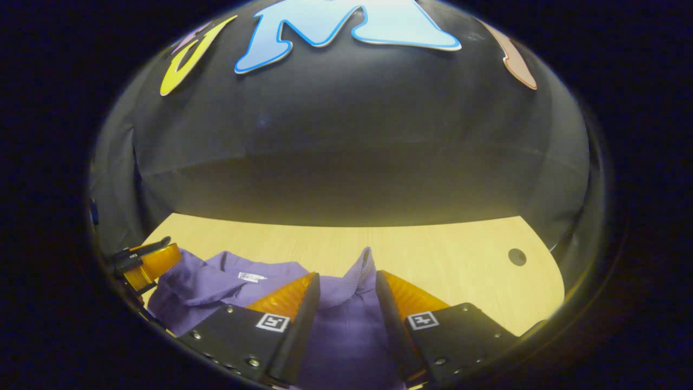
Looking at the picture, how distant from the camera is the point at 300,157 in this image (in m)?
0.25

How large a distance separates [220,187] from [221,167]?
0.180ft

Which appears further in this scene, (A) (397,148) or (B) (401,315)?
(A) (397,148)

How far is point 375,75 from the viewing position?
167mm

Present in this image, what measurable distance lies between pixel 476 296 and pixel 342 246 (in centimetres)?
23.6

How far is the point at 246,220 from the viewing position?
342mm

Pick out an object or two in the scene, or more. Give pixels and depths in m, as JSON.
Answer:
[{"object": "small white tag", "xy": [252, 277], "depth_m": 0.212}]

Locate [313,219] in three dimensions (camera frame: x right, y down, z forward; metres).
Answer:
(-0.066, 0.043, 0.322)

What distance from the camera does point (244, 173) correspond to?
0.27m

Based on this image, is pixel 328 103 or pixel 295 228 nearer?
pixel 328 103

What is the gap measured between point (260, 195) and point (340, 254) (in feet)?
0.63

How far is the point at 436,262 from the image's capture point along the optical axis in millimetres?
231

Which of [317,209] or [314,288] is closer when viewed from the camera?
[314,288]

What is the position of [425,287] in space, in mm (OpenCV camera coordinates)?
(107, 137, 195)

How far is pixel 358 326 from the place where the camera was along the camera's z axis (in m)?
0.15

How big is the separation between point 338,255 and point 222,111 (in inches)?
13.78

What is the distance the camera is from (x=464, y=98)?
166mm

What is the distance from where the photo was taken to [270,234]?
31.3 centimetres
